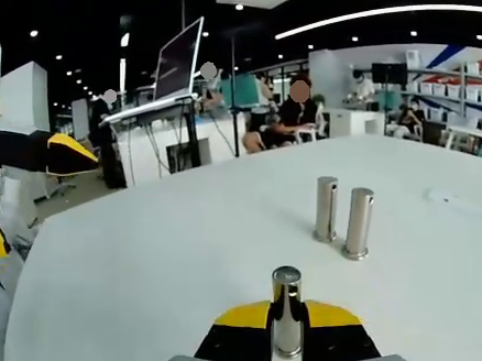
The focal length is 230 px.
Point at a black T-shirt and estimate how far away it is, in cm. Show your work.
Position in the image: (294, 113)
Edges: (278, 112), (316, 112)
Span in pixels = 316 - 278 = 38 px
True span: about 40.0 cm
Distance from the camera = focal length * true span / span in pixels = 230 * 40.0 / 38 = 242.1 cm
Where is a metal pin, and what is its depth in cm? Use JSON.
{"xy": [325, 232], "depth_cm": 22.9}
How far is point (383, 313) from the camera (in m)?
0.141
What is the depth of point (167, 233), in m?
0.256
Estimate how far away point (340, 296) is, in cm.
16.2
